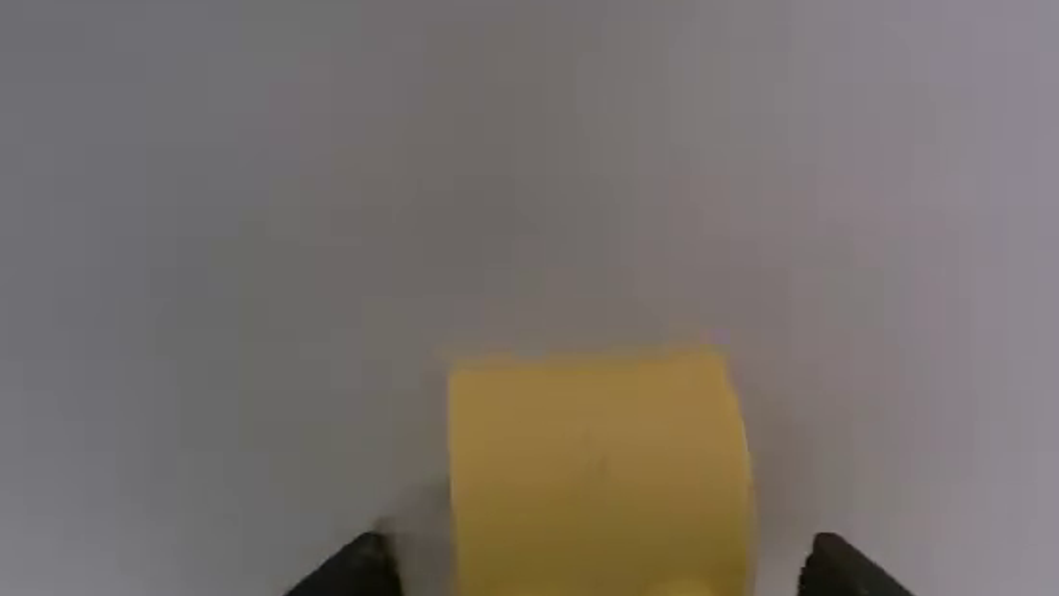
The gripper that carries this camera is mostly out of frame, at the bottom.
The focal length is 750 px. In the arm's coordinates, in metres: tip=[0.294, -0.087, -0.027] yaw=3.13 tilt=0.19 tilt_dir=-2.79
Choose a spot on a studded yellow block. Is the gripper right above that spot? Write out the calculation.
Studded yellow block: at (600, 500)
Spot straight below the gripper: (596, 577)
Gap right in the picture ≈ -0.002 m
Gap up in the picture ≈ 0.021 m
Picture right, in the arm's axes = (cos(yaw), sin(yaw)) = (cos(3.13), sin(3.13)) = (-1.000, 0.012)
Picture up, in the arm's axes = (-sin(yaw), cos(yaw)) = (-0.012, -1.000)
Move = gap right × picture right + gap up × picture up = -0.002 × (-1.000, 0.012) + 0.021 × (-0.012, -1.000) = (0.002, -0.021) m
New position = tip + move = (0.294, -0.087) + (0.002, -0.021) = (0.296, -0.108) m
Distance to move = √(0.002² + (-0.021)²) = 0.021 m
Lined up (within 0.02 m)? 0.021 ≥ 0.02, so no
